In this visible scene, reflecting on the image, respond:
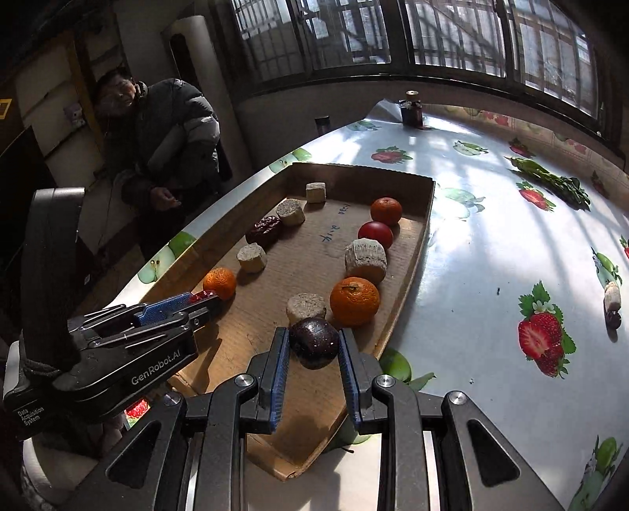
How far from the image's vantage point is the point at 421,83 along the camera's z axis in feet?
2.756

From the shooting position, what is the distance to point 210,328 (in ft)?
0.655

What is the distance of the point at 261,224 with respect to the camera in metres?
0.248

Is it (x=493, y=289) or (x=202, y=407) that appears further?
(x=493, y=289)

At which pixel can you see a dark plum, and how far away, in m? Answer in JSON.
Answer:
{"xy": [314, 343], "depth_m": 0.112}

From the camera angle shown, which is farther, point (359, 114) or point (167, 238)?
point (359, 114)

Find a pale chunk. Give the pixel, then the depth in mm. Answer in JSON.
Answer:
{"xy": [306, 307], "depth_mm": 169}

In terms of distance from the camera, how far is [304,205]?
0.303 metres

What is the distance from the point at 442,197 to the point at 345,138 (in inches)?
11.23

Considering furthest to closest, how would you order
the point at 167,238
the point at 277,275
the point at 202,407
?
1. the point at 167,238
2. the point at 277,275
3. the point at 202,407

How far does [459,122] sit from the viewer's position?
460 mm

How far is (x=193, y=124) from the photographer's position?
2.398 feet

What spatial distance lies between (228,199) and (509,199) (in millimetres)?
404

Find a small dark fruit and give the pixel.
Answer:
(614, 319)

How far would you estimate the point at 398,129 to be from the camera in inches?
19.28

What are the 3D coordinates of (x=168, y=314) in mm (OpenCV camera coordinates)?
(-117, 35, 171)

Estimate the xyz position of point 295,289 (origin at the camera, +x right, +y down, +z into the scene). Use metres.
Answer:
(-0.014, 0.016, 0.211)

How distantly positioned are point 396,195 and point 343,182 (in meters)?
0.072

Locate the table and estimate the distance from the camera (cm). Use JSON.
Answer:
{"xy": [491, 235], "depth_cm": 20.9}

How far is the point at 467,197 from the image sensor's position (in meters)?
0.261

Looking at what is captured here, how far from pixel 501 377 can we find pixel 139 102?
122.0 cm
